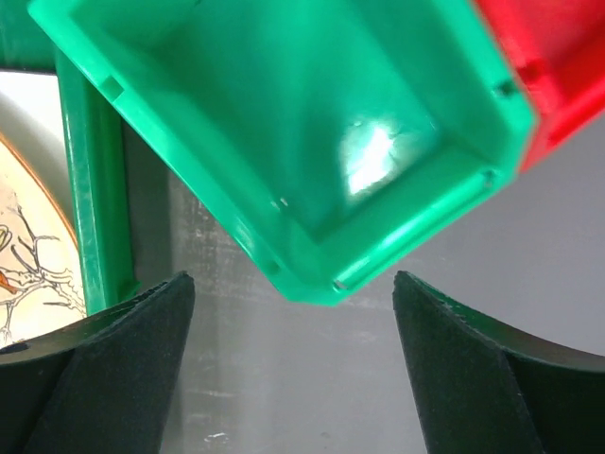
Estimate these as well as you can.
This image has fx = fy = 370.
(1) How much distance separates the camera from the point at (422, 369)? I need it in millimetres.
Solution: 116 millimetres
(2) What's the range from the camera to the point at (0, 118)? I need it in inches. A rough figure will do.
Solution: 7 inches
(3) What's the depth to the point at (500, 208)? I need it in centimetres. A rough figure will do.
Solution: 23 centimetres
